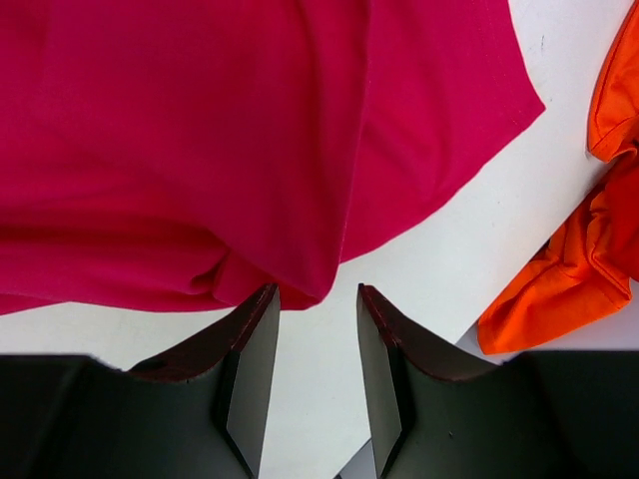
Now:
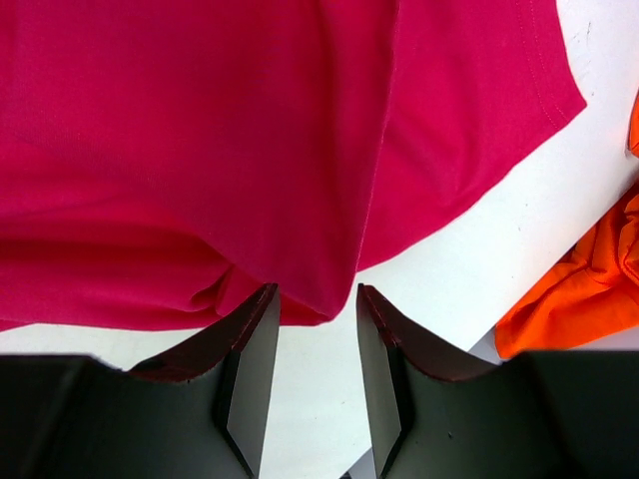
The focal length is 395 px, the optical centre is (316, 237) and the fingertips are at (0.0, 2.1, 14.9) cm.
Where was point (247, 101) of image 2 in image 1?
[241, 101]
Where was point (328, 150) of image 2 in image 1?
[314, 146]
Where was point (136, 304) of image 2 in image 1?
[140, 286]
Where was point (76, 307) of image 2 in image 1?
[84, 288]
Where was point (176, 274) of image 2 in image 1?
[177, 259]
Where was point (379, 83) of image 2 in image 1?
[358, 85]
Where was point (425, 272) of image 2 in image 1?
[408, 265]
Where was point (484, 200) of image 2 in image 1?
[458, 196]
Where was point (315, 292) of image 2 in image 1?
[303, 277]
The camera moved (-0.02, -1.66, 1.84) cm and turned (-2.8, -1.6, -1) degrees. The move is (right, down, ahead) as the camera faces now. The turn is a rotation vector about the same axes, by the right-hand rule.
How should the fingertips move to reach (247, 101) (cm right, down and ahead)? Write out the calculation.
Match in image 1: (241, 101)
Lens distortion: small
Corrected for the turn = (241, 101) rotated by (2.8, 1.6, 1) degrees = (254, 79)
Shift in y = 79 - 101 = -22 px
Pixels from centre = 79 - 237 = -158 px
Depth = (focal length · move down - pixels from centre · move ahead) / shift = (395 · (-1.66) - (-158) · 1.84) / (-22) = (-655.7 - (-290.72)) / (-22) = -364.98 / (-22) = 16.6 cm
Right of the camera = (x - centre x) · depth / focal length = (247 - 316) · 16.6 / 395 = -2.9 cm
Down from the camera = (y - centre y) · depth / focal length = (101 - 237) · 16.6 / 395 = -5.7 cm
Offset = (right, down, depth) - fingertips = (-2.9, -5.7, 16.6) - (0.0, 2.1, 14.9) = (-2.9, -7.8, 1.7) cm
Between the fingers? no
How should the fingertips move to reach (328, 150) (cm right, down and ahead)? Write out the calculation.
Match in image 1: (314, 146)
Lens distortion: small
Corrected for the turn = (314, 146) rotated by (2.8, 1.6, 1) degrees = (327, 125)
Shift in y = 125 - 150 = -25 px
Pixels from centre = 125 - 237 = -112 px
Depth = (focal length · move down - pixels from centre · move ahead) / shift = (395 · (-1.66) - (-112) · 1.84) / (-25) = (-655.7 - (-206.08)) / (-25) = -449.62 / (-25) = 18.0 cm
Right of the camera = (x - centre x) · depth / focal length = (328 - 316) · 18.0 / 395 = 0.5 cm
Down from the camera = (y - centre y) · depth / focal length = (150 - 237) · 18.0 / 395 = -4.0 cm
Offset = (right, down, depth) - fingertips = (0.5, -4.0, 18.0) - (0.0, 2.1, 14.9) = (0.5, -6.1, 3.1) cm
Between the fingers? no
